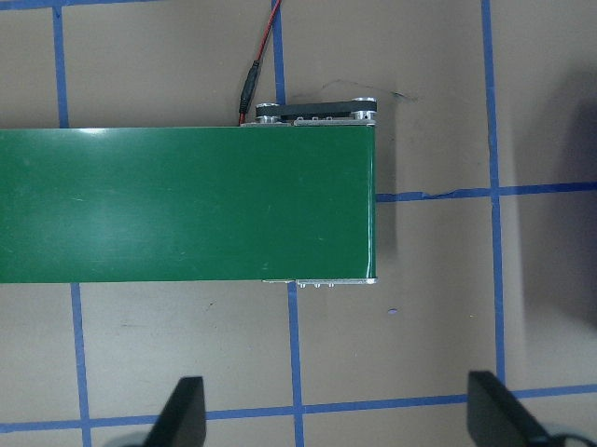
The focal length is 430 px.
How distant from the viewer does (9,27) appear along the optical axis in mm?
475

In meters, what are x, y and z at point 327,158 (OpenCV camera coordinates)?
(0.023, -0.060, 0.419)

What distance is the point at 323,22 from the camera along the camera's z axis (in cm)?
48.3

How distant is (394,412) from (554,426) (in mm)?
197

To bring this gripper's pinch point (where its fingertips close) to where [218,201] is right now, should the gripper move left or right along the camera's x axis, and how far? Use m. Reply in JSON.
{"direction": "left", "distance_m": 0.094}

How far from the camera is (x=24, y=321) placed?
0.490 metres

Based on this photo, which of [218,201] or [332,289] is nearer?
[218,201]

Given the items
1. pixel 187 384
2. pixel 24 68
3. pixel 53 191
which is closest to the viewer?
pixel 187 384

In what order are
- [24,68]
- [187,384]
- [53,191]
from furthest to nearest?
[24,68]
[53,191]
[187,384]

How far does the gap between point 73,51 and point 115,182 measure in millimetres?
180

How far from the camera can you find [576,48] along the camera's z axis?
492 millimetres

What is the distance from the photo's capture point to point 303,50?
484 millimetres

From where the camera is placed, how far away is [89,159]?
1.360ft

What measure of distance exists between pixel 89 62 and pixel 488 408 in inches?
20.21

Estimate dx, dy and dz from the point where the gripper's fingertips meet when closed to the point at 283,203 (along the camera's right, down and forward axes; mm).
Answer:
(-31, -77, 260)

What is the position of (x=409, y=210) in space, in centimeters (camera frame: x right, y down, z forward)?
(12.2, -1.1, 49.6)

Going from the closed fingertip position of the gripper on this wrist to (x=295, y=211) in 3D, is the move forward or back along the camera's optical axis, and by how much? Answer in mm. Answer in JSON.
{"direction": "forward", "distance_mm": 261}

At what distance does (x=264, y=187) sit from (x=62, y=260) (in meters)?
0.207

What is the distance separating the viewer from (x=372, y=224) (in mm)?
422

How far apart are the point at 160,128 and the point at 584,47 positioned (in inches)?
18.91

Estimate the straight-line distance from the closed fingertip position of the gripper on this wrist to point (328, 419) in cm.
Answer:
38.8

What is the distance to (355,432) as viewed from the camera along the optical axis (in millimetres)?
508

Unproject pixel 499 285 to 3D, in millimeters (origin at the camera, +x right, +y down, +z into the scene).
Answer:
(228, 76, 504)

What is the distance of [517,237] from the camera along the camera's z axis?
19.75 inches

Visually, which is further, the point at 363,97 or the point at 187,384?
the point at 363,97

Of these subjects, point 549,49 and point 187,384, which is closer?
point 187,384

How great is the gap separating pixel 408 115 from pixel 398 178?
73 millimetres
